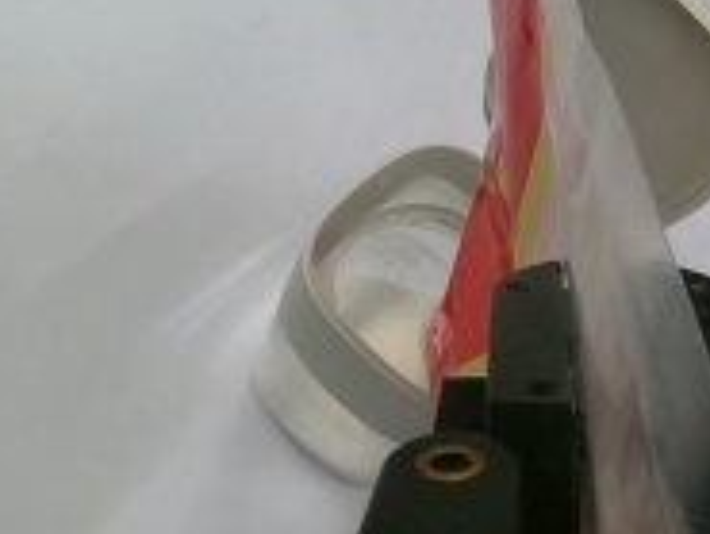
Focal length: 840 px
Estimate the camera's range to the spot at pixel [543, 416]. I need it in cm. -> approximately 8.1 cm
Is the spot at pixel [182, 155] nearer to the point the photo was taken from than the spot at pixel [247, 474]? -> no
What's the z-distance of the spot at pixel [201, 140] from the camera? I need it in cm. -> approximately 35.1 cm
